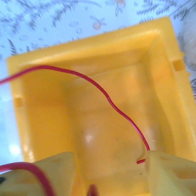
1. Which way is the yellow bin at [38, 123] from the fingertips, left or right, and how far? (in meters)
left 0.055m
2. Going 0.082m along the direction the fingers point: short of the yellow bin at [38, 123] still? Return a boolean.
false
